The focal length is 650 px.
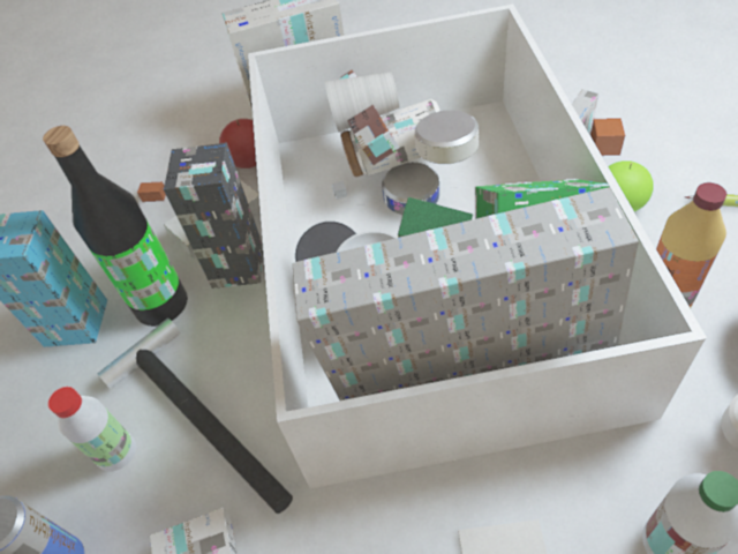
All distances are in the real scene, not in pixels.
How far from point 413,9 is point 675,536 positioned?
3.503 ft

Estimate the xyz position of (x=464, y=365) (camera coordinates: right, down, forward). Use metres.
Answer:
(0.093, 0.086, 0.633)

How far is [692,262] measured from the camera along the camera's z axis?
28.47 inches

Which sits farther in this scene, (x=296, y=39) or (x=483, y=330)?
(x=296, y=39)

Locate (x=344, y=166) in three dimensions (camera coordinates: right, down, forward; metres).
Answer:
(-0.039, -0.175, 1.036)

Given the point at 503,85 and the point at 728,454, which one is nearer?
the point at 728,454

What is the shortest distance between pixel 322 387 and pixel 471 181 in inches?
15.66

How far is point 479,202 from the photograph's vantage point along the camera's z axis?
75.7 centimetres

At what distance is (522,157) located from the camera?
3.300 feet

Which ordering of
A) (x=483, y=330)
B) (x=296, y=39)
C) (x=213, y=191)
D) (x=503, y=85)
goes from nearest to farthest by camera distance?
(x=483, y=330), (x=213, y=191), (x=296, y=39), (x=503, y=85)

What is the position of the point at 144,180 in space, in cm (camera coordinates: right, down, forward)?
(-36.9, -15.8, 107.0)

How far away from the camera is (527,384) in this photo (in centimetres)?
61.2

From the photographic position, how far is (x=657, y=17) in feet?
3.928

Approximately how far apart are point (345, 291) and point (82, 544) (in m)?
0.434

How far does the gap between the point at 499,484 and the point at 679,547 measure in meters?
0.184

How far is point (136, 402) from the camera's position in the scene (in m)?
0.815

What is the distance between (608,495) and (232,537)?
399mm

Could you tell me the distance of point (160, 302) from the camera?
853 mm

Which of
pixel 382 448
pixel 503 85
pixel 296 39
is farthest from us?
pixel 503 85

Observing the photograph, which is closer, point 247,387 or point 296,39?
point 247,387

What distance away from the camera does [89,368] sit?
33.60 inches

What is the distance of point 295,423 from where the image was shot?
59.7 cm

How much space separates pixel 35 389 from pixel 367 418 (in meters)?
0.488
